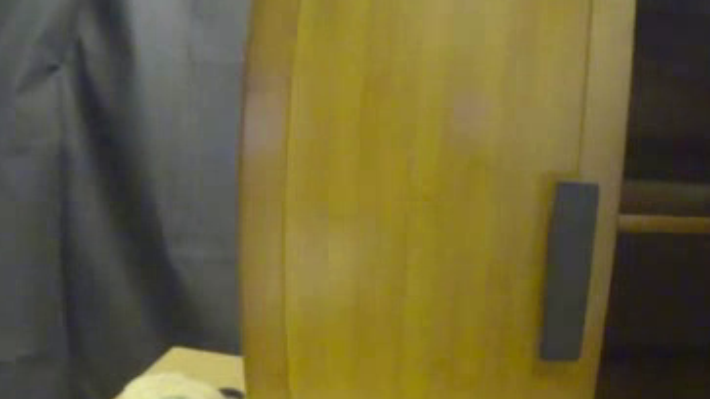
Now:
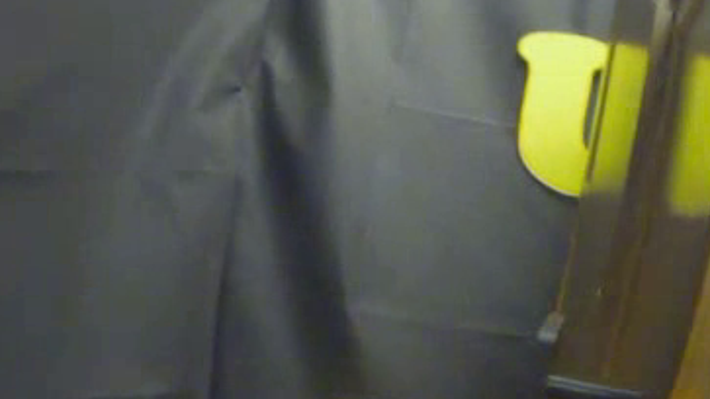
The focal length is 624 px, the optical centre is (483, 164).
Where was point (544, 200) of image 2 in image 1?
hidden
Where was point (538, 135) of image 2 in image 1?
hidden
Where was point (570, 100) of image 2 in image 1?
hidden
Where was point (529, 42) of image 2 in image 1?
out of view
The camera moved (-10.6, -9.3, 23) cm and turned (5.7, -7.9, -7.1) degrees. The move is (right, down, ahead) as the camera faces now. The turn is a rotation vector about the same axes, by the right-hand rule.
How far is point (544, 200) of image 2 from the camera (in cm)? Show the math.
Same point in image 1: hidden, so can't triangulate
Estimated depth ≈ 122.5 cm
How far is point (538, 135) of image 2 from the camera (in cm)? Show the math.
Same point in image 1: hidden, so can't triangulate
Estimated depth ≈ 125.1 cm
